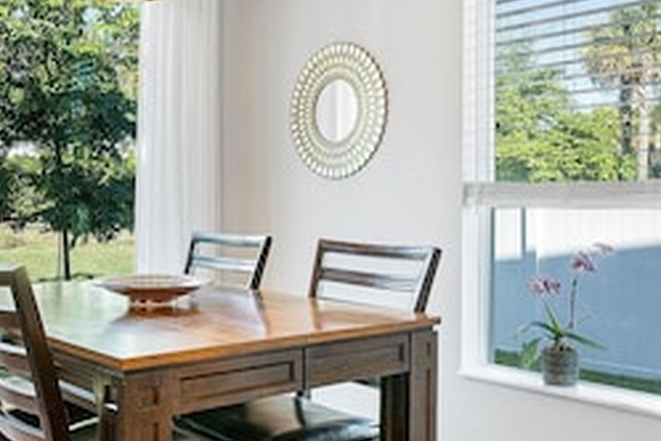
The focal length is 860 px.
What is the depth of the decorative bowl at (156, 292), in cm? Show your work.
Endpoints: (96, 285), (203, 285)
Real span ≈ 29.0 cm
Apparent span = 203 − 96 = 107 px
Depth = focal length × real span ÷ apparent span = 860 × 29.0 ÷ 107 = 233.1 cm
